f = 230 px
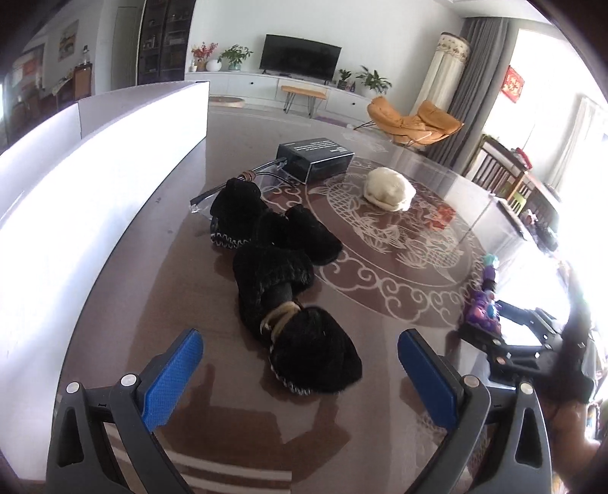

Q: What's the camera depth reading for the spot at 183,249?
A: That's 17.2 cm.
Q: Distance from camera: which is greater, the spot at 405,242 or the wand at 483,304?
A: It's the spot at 405,242.
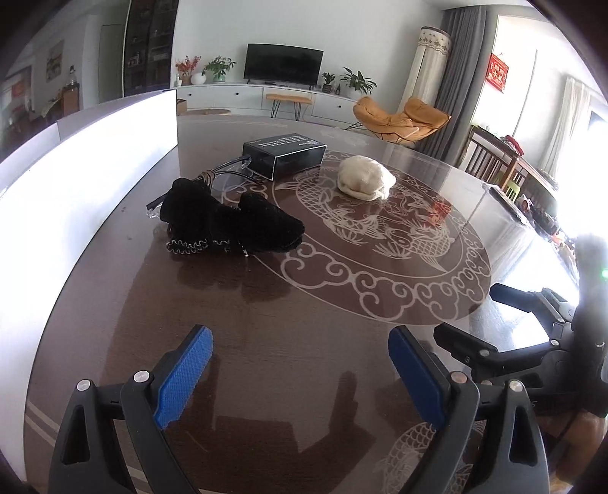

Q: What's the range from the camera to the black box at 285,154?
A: About 23.8 cm.
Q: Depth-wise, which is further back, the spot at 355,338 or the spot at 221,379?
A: It would be the spot at 355,338.
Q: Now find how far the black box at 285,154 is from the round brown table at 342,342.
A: Best guess: 20.2 cm.
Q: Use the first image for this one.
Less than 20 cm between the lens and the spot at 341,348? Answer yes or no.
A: Yes.
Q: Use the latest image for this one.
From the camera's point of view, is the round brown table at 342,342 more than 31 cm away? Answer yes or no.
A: No.
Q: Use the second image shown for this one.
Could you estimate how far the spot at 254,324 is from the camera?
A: The camera is 13.6 cm from the spot at 254,324.
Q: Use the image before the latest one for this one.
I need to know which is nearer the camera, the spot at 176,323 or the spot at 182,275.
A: The spot at 176,323 is in front.
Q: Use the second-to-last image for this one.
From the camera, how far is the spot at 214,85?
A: Estimated at 203.9 cm.
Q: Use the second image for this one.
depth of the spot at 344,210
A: Around 23.9 cm.
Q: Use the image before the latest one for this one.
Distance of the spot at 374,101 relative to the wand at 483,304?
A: I get 225.0 cm.
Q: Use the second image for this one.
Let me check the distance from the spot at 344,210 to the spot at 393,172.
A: Looks like 19.1 cm.
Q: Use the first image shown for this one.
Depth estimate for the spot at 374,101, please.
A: Estimated at 171.3 cm.
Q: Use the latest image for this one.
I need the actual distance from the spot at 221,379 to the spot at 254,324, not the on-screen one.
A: My estimate is 4.0 cm.
